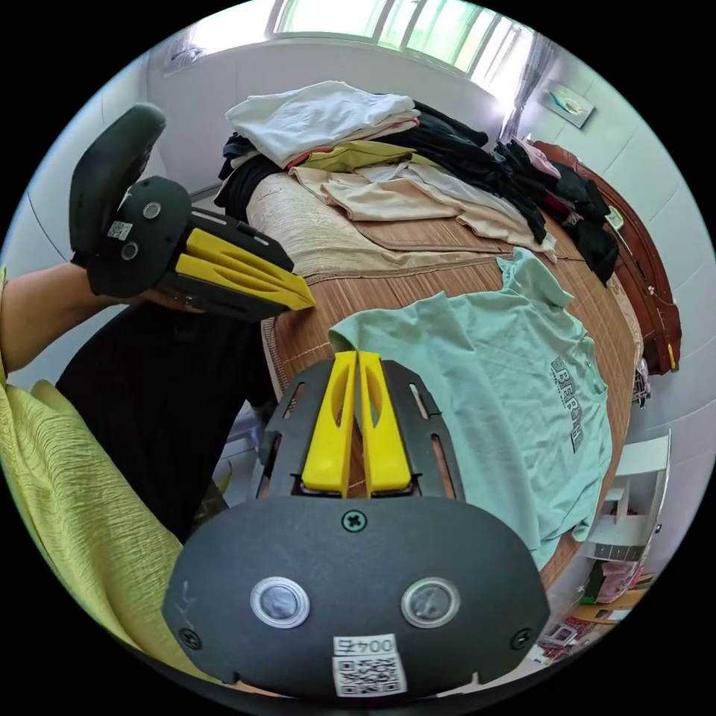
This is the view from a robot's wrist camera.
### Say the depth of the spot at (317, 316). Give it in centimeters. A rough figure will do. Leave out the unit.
23

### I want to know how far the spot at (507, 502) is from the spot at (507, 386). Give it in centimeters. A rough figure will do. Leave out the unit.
19

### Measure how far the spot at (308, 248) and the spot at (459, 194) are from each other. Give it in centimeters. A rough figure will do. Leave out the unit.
47

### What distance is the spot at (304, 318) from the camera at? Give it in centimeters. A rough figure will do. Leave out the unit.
23

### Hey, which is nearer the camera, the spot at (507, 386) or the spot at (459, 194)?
spot at (507, 386)

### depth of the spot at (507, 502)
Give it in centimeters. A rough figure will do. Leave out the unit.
23

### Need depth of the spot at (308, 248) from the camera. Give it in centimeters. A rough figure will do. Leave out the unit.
26

